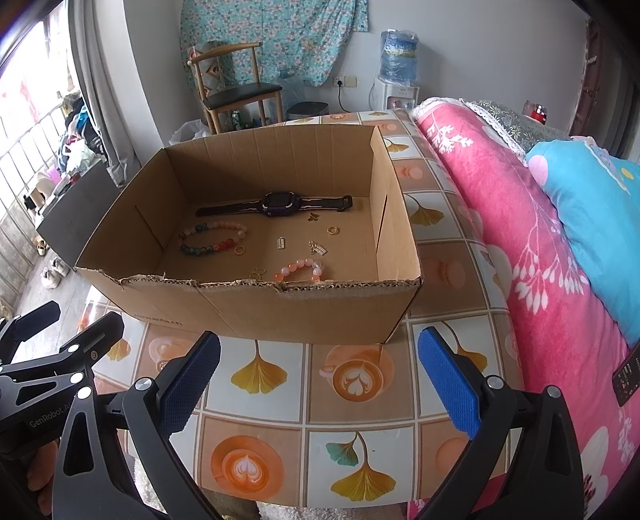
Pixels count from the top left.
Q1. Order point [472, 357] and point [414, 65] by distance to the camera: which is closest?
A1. point [472, 357]

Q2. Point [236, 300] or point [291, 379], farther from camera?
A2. point [291, 379]

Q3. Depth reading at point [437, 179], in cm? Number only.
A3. 35.4

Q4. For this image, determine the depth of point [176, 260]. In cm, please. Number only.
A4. 29.4

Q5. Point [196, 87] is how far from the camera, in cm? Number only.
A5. 133.1

